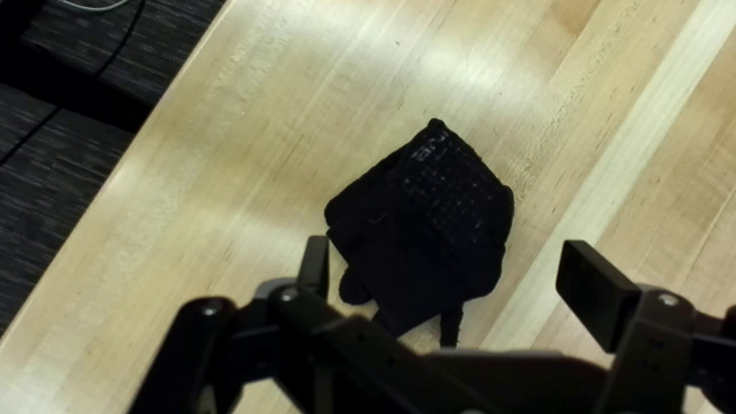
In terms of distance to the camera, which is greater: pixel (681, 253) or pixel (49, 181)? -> pixel (49, 181)
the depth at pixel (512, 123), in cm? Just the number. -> 27.1
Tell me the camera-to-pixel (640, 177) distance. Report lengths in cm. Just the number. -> 26.7
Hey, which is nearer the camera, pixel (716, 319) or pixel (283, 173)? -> pixel (716, 319)
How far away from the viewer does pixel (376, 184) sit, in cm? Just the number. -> 25.4
